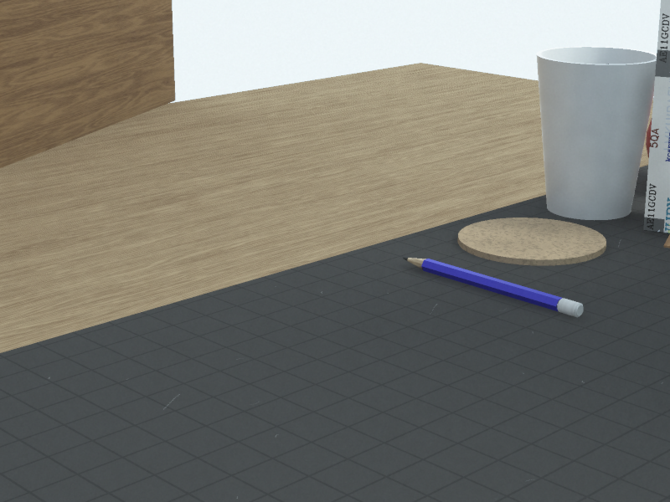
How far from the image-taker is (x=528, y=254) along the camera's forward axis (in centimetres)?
82.1

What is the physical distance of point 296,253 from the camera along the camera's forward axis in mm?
3817

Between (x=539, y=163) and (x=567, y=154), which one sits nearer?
(x=567, y=154)

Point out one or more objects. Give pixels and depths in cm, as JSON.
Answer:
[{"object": "coaster", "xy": [532, 241], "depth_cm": 85.0}, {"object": "pencil", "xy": [499, 286], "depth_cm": 75.6}]

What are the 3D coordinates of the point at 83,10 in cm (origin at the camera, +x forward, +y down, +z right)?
(529.2, -99.1, -103.6)

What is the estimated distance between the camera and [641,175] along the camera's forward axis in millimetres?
1041

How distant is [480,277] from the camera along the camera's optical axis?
2.516ft

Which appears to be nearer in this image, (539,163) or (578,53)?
(578,53)

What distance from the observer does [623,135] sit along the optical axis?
890mm

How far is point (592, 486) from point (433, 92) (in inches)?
233.63

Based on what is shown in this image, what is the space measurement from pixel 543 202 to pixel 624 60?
119 mm

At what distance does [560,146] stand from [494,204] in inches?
136.73

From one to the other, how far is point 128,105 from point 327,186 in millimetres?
1512

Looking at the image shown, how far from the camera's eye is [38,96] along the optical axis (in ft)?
16.531

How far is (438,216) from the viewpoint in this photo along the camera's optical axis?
165.90 inches

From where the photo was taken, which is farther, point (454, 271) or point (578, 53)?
point (578, 53)

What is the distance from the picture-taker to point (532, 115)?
5.839 meters

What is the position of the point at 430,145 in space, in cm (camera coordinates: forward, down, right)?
(522.2, -42.7, 38.6)
